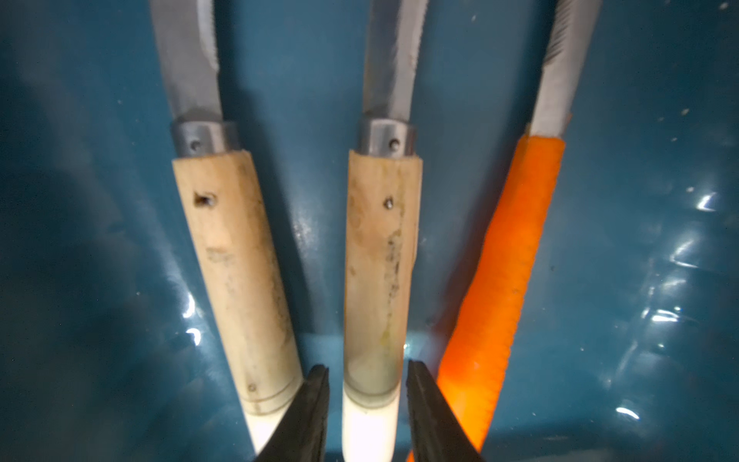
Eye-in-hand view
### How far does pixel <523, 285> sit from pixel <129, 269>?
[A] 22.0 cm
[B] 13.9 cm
B

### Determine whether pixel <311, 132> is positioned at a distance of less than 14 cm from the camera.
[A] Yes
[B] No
A

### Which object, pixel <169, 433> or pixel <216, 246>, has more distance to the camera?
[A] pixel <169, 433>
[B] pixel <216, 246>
A

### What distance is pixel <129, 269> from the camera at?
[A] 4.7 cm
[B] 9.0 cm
B

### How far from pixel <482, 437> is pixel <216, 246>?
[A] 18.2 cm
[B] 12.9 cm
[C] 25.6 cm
B

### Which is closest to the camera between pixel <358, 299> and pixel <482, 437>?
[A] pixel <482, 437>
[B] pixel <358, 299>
B

